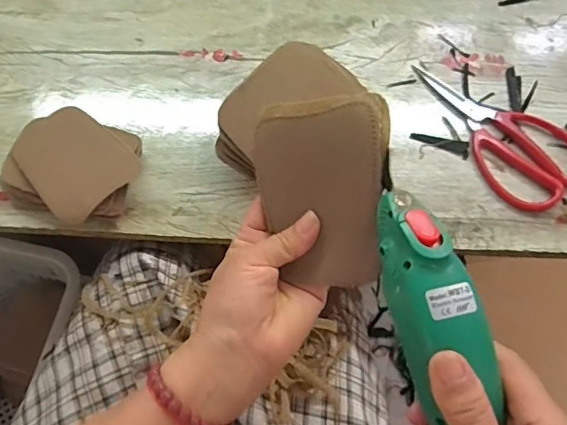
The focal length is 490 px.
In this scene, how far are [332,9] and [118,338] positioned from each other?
17.23 inches

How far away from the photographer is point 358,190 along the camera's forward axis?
0.314 m

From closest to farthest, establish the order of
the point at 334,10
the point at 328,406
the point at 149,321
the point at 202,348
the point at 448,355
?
1. the point at 448,355
2. the point at 202,348
3. the point at 149,321
4. the point at 328,406
5. the point at 334,10

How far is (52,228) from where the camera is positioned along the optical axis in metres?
0.449

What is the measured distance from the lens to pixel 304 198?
0.335 meters

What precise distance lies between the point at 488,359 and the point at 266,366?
12.2cm

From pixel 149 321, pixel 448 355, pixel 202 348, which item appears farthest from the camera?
pixel 149 321

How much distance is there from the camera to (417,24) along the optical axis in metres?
0.583

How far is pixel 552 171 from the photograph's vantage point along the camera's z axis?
503mm

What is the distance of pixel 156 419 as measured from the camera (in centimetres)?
28.8

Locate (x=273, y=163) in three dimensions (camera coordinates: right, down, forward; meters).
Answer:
(-0.009, -0.034, 0.342)

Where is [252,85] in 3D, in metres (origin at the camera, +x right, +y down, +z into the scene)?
(-0.031, -0.118, 0.451)

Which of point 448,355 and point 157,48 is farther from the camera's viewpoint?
point 157,48

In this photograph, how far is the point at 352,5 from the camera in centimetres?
58.7

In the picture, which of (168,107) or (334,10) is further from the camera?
(334,10)

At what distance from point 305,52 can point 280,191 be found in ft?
0.607

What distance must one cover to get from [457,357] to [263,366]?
0.113 m

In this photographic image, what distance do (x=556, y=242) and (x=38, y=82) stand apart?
0.546m

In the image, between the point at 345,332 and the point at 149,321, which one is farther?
the point at 345,332

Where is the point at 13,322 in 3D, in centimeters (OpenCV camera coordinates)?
(-37.3, 15.1, 63.9)

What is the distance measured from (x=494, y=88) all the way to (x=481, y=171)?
0.349 feet

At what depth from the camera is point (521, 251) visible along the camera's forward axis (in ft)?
1.581

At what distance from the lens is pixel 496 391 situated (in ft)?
0.894
